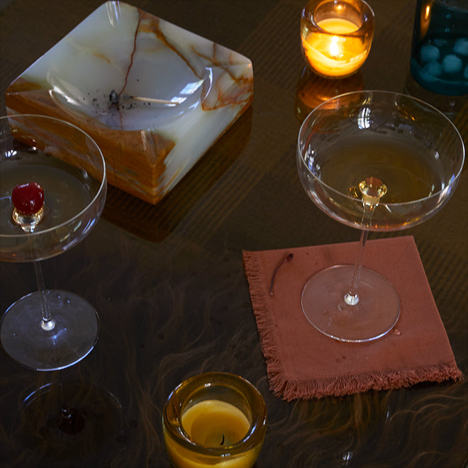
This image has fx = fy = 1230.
how wide the coupe cocktail glass at [371, 195] is, in cm? Reply in plain English. Answer: I'd estimate 9.2 cm.
I need the width of the terracotta linen napkin at [334, 357]. (in cm) Reply in plain English. Answer: About 12.7 cm.
Distance of the coupe cocktail glass at [371, 195] from the lens, in cm? Reply in plain English. Answer: Somewhere near 78.4 cm.
Roughly how long would you say the coupe cocktail glass at [371, 195] is, in cm? Reply in plain English. Answer: Roughly 16.4 cm.
